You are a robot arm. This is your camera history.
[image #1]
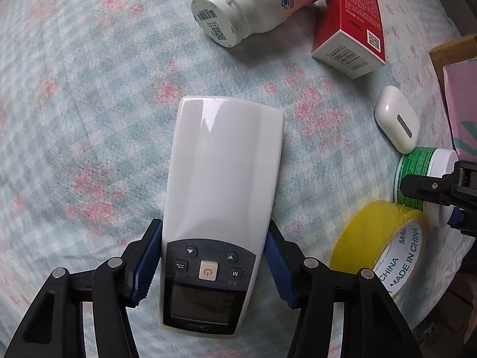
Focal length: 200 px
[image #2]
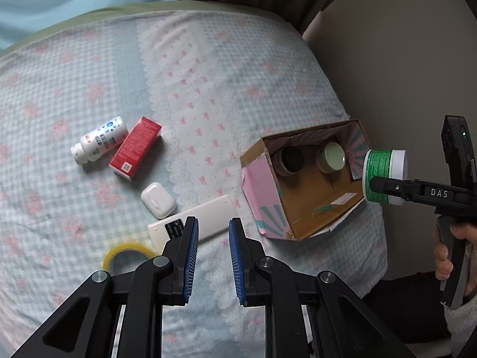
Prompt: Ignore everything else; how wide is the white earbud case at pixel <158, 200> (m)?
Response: 0.061 m

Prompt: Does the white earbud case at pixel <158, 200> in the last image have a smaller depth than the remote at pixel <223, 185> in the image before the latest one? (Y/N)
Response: N

